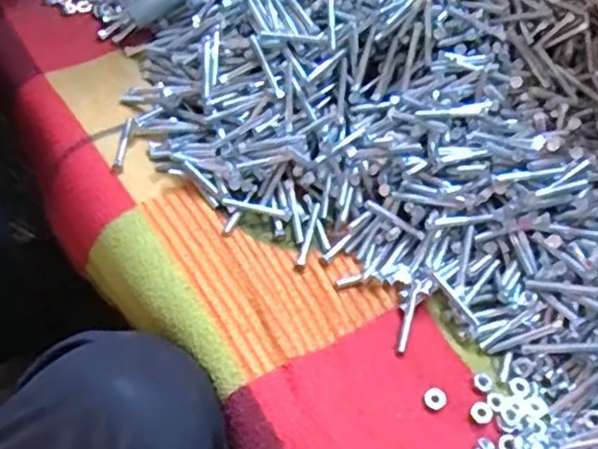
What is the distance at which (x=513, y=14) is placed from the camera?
561 millimetres

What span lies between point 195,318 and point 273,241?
0.319ft

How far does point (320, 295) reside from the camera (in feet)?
1.685

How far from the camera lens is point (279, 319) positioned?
490 millimetres

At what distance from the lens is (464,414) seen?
1.534ft

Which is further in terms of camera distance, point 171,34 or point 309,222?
point 171,34

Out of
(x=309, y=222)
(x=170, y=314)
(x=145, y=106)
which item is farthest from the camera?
(x=145, y=106)

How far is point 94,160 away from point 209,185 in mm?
100

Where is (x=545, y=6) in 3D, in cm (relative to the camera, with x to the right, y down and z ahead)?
(21.0, -18.6, 56.7)

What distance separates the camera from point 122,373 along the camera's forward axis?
15.63 inches

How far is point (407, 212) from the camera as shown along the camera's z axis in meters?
0.528

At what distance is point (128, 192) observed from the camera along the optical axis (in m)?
0.547

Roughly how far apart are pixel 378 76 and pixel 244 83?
0.118 meters

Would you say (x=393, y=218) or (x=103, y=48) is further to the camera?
(x=103, y=48)

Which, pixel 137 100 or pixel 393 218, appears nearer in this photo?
pixel 393 218

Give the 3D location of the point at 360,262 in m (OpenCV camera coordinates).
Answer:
(0.049, 0.031, 0.530)

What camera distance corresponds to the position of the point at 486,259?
20.42 inches

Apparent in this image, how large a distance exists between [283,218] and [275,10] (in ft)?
0.615

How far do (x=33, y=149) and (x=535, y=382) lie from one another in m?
0.459

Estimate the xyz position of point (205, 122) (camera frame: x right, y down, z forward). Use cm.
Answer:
(-8.1, -8.8, 56.7)

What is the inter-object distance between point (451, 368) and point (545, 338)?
0.072 m

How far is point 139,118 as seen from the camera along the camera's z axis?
1.903 ft

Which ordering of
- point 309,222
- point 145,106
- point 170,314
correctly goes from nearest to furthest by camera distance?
point 170,314 → point 309,222 → point 145,106
